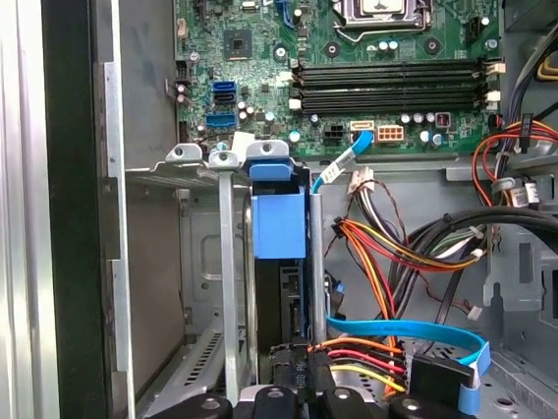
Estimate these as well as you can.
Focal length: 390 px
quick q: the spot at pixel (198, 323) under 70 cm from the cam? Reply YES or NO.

YES

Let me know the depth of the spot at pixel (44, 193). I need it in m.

That's 0.327 m.

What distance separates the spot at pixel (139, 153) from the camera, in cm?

About 23.7 cm from the camera.

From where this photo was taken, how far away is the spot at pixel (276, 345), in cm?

16.4 cm or so.

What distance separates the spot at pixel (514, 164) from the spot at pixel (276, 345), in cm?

Looks like 21.6 cm.

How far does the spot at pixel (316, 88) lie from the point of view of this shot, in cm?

29.5 cm or so.

